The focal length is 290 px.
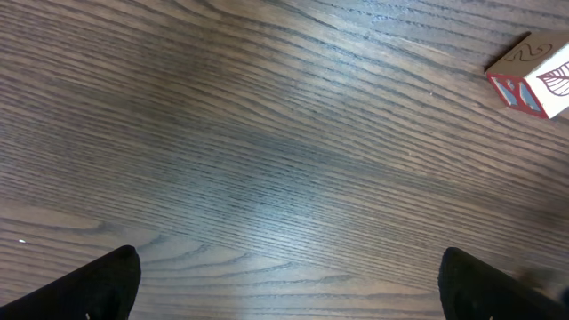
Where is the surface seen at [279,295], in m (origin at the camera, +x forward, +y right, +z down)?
(0.225, -0.005, 0.106)

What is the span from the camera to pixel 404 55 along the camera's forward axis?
0.160m

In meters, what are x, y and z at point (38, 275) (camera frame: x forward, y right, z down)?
(0.212, -0.184, 0.085)

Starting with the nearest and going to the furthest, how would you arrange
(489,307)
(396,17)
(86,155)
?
(489,307)
(396,17)
(86,155)

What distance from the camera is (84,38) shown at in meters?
0.154

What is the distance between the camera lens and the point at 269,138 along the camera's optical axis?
177 mm

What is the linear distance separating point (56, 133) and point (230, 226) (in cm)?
12.1

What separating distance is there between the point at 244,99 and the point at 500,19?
0.482ft

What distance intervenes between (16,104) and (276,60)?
15.3cm

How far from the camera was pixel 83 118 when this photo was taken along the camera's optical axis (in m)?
0.170

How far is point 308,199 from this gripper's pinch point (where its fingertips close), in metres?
0.100

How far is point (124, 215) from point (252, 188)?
8.9 cm

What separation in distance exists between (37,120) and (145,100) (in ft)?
0.219

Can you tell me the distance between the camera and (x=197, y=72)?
161 mm

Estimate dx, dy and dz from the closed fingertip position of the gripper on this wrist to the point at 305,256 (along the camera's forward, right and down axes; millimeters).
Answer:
(116, 15, 36)

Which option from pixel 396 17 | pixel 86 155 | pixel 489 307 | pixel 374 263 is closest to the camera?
pixel 489 307

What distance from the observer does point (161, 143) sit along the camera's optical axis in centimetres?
17.7

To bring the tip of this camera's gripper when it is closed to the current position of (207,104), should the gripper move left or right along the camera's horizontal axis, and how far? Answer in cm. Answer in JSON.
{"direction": "left", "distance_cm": 4.5}

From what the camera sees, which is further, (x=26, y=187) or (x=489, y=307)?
(x=26, y=187)

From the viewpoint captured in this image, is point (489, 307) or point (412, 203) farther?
point (412, 203)

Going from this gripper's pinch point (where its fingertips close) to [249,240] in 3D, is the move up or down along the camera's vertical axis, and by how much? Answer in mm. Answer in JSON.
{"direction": "down", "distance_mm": 23}

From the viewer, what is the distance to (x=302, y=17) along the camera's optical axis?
15.2 centimetres

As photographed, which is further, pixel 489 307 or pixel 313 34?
pixel 313 34

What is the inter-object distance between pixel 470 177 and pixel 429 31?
9.9 centimetres

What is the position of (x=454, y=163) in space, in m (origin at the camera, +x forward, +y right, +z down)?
(0.186, 0.109, 0.001)

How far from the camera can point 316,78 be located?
164 millimetres

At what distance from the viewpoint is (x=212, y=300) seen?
0.225 m
